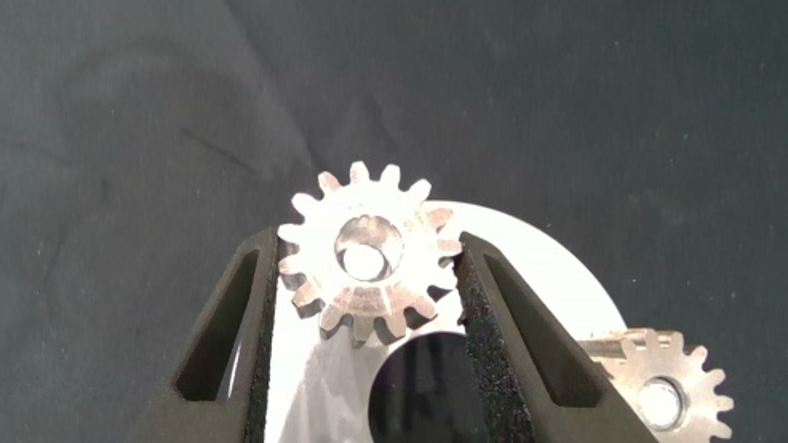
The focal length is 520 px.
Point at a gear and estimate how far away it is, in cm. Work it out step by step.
Position in the image: (371, 255)
Edge pixels: (290, 254), (460, 247)
Apparent size = sqrt((460 - 290)^2 + (254 - 247)^2) = 170 px
True size: about 3.7 cm
Depth = focal length * true size / apparent size = 520 * 3.7 / 170 = 11.3 cm
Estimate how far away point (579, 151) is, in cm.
19.6
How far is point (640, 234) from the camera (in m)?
0.193
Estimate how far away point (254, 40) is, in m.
0.191
